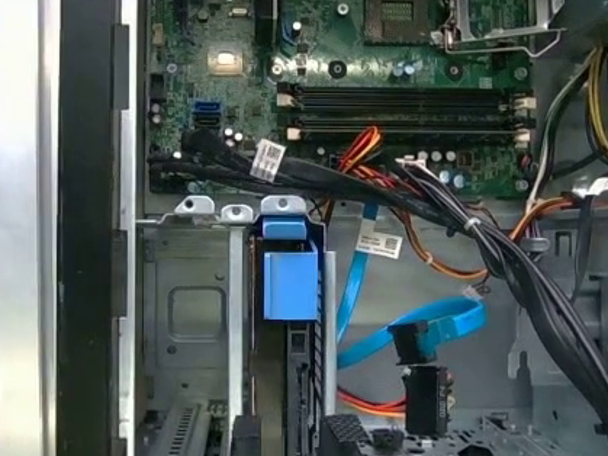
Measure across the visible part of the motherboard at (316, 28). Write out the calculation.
Physical span ~ 22.4 cm
Edge pixels: (150, 26), (511, 32)
Apparent span = sqrt((511 - 150)**2 + (32 - 26)**2) = 361 px
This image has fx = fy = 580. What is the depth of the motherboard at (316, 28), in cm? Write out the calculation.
Depth = focal length * physical span / apparent span = 580 * 22.4 / 361 = 36.0 cm
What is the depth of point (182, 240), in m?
0.376
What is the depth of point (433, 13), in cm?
36.9
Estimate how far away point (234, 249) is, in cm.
22.6
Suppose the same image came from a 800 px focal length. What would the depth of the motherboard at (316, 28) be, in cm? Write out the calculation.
Depth = focal length * physical span / apparent span = 800 * 22.4 / 361 = 49.6 cm
